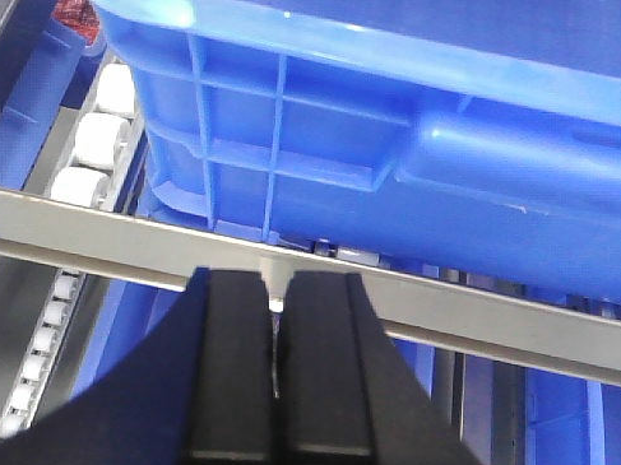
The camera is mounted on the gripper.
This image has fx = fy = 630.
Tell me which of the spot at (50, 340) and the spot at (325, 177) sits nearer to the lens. The nearer one is the spot at (325, 177).
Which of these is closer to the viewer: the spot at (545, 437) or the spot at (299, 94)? The spot at (299, 94) is closer to the camera.
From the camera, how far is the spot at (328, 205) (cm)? Its depth is about 28.2 centimeters.
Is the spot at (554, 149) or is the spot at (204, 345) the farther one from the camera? The spot at (554, 149) is farther.
